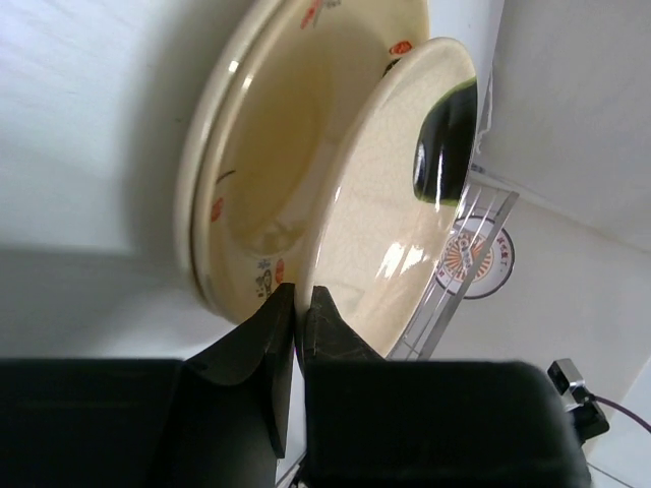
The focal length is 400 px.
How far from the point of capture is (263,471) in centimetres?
7.8

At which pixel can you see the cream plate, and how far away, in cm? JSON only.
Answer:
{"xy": [376, 234], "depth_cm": 19.9}

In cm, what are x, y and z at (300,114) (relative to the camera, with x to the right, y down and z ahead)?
(-0.7, -5.2, 15.5)

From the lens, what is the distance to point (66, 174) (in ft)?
0.299

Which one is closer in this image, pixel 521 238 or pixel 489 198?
pixel 489 198

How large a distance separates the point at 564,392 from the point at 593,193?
44.9cm

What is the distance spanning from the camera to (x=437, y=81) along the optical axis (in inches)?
6.52

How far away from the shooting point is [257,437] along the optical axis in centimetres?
6.7

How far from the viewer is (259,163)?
148mm

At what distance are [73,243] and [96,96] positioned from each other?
0.123ft

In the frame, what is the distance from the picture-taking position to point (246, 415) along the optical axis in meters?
0.058

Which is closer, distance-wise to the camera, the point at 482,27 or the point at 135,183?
the point at 135,183

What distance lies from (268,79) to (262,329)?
0.262 ft

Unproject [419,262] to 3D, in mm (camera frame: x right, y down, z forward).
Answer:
(59, 9, 232)

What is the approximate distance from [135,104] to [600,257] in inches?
46.11

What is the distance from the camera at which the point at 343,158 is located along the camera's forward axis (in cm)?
11.4

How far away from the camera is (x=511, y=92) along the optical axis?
0.612m

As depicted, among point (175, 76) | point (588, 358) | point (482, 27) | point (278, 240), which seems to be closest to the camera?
point (175, 76)

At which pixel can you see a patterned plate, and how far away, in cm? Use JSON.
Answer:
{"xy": [254, 153], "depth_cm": 14.2}
